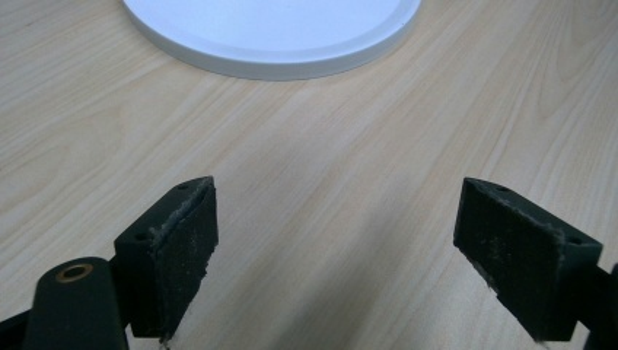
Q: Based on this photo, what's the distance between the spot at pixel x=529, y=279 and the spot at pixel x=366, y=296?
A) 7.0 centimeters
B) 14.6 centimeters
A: A
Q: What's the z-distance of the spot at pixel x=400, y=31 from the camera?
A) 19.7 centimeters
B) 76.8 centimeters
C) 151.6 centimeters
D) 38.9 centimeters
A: A
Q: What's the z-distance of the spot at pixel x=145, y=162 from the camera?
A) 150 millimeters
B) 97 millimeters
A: A
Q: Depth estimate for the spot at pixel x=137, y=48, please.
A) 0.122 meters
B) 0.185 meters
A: B
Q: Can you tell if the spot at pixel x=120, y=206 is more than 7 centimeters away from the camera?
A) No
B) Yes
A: B
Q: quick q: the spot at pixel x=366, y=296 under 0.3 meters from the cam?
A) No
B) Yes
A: B
